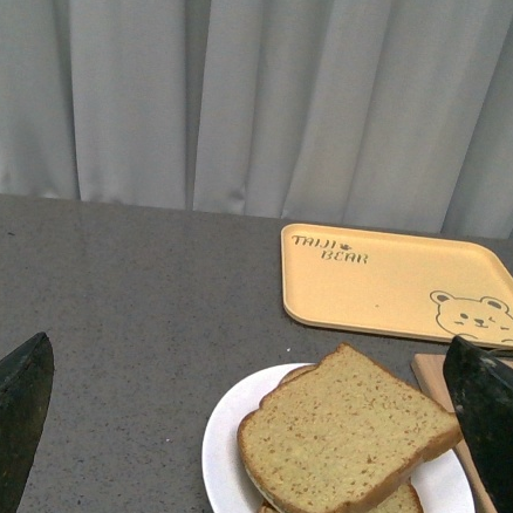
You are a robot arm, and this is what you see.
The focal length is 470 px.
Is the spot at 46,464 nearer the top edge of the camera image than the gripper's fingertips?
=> No.
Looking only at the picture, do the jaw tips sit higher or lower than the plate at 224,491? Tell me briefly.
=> The jaw tips are higher in the picture.
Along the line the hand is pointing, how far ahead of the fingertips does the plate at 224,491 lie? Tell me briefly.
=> The plate at 224,491: 5.0in.
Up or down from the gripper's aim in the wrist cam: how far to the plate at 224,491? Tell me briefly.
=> Shift 9.4in down to line up.
